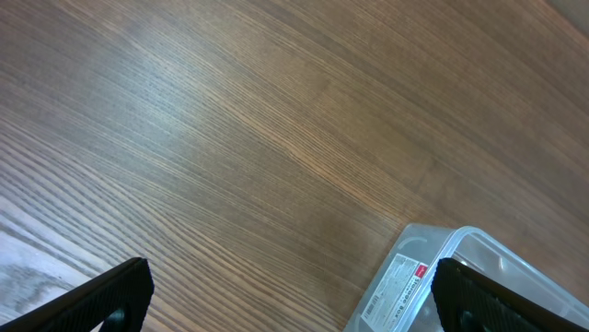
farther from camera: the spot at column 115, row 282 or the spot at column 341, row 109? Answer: spot at column 341, row 109
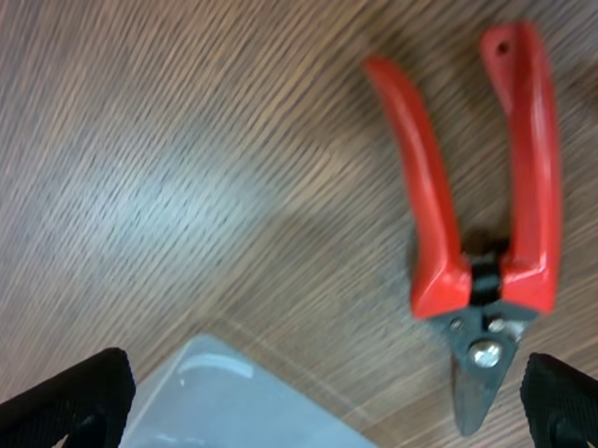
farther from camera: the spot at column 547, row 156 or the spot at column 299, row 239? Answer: spot at column 299, row 239
